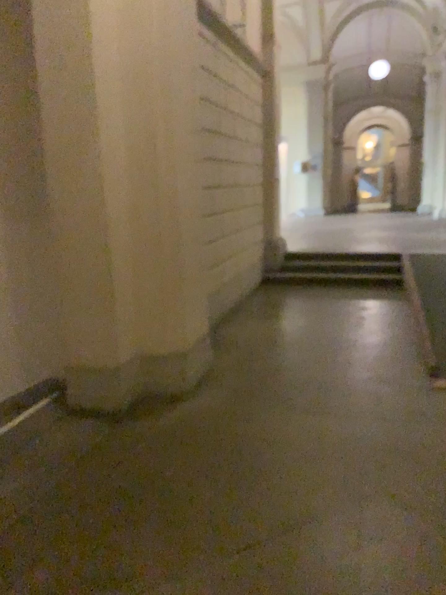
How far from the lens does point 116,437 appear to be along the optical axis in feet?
9.96

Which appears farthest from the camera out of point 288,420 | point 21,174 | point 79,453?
point 21,174

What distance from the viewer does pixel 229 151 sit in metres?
4.81

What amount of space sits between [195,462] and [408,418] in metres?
1.42

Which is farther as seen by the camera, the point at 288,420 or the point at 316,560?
the point at 288,420

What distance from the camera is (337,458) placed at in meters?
2.75

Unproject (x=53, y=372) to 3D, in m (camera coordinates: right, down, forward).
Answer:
(-1.30, 0.62, 3.89)

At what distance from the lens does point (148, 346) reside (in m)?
3.48

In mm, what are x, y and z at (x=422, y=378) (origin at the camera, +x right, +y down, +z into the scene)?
(1522, 666, 3818)

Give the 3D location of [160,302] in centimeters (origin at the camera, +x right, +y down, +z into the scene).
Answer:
(-42, 8, 346)

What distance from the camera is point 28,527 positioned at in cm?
225

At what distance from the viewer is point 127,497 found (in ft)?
8.02

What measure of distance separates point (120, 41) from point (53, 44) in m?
0.41

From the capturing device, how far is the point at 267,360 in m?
4.29

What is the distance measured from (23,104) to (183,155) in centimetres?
120

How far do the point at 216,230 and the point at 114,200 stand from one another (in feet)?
3.77

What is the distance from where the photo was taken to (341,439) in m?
2.95

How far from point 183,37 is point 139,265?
1471mm

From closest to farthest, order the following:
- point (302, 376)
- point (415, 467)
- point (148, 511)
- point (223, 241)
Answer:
point (148, 511) < point (415, 467) < point (302, 376) < point (223, 241)

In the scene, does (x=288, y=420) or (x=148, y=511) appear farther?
(x=288, y=420)

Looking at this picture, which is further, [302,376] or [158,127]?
[302,376]

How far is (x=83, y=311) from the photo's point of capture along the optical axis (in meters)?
3.27

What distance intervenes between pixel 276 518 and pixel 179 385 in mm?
1449
